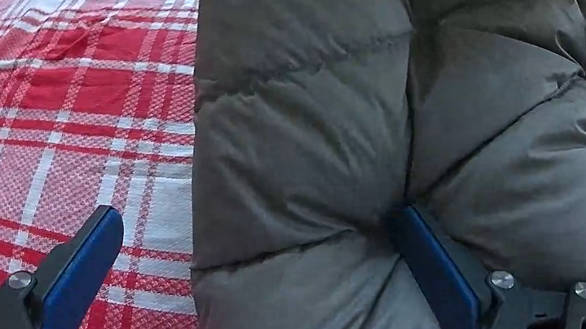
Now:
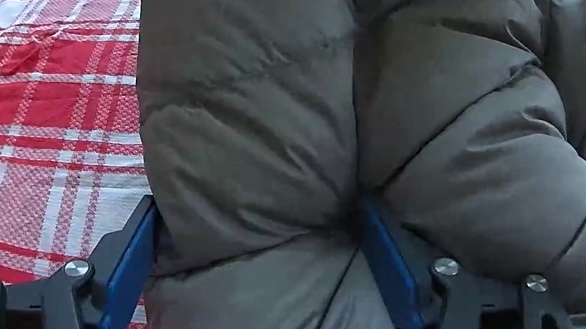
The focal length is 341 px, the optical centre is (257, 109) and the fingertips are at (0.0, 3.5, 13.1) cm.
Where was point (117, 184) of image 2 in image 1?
[173, 174]
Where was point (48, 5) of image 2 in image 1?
out of view
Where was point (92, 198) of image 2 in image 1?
[147, 188]
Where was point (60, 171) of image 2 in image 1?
[112, 159]
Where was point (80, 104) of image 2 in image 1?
[133, 92]
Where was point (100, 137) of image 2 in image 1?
[154, 126]
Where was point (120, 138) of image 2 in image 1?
[175, 127]
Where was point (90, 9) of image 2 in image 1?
out of view
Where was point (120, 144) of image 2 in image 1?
[175, 134]
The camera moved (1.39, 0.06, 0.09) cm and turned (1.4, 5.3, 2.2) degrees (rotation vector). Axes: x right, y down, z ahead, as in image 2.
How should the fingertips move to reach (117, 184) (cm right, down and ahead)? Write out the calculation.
In image 1: (173, 174)
Lens distortion: too large to triangulate
Estimated depth ≈ 14.6 cm
Right of the camera ≈ -6.5 cm
Down from the camera ≈ 3.5 cm
From the fingertips = (right, down, depth) - fingertips = (-6.5, 3.5, 14.6) - (0.0, 3.5, 13.1) = (-6.5, 0.0, 1.5) cm
Is that point where the fingertips would close? no
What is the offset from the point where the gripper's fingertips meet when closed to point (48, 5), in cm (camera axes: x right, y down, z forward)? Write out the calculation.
In image 1: out of view, so can't triangulate
Estimated depth ≈ 23.8 cm
Right of the camera ≈ -17.6 cm
Down from the camera ≈ -8.8 cm
From the fingertips = (right, down, depth) - fingertips = (-17.6, -8.8, 23.8) - (0.0, 3.5, 13.1) = (-17.6, -12.3, 10.7) cm
Is that point where the fingertips would close? no
